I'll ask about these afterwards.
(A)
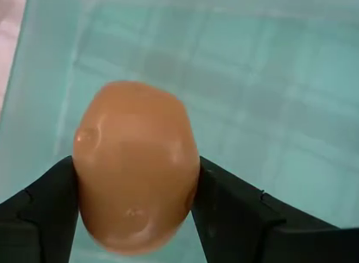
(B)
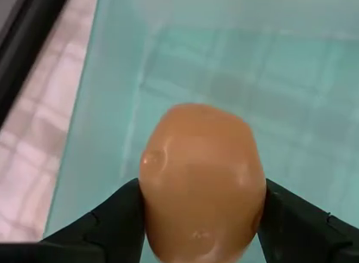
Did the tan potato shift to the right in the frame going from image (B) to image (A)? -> no
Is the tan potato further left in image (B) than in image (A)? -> no
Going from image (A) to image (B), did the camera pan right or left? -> left
